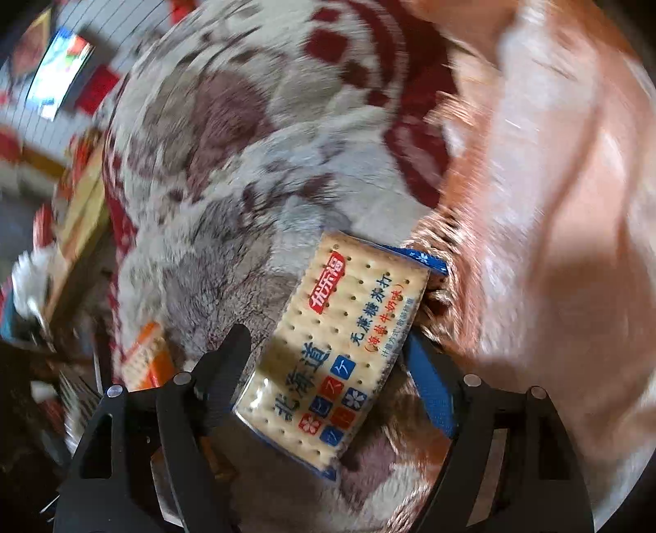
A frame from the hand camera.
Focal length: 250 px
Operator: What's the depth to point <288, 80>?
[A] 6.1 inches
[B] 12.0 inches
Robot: A
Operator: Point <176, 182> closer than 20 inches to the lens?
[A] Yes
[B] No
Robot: A
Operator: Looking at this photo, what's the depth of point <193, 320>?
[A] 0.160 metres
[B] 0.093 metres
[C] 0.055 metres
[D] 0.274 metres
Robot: A
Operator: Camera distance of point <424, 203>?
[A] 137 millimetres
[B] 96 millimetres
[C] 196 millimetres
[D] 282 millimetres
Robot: A
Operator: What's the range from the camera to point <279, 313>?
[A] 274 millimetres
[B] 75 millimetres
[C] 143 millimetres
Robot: C
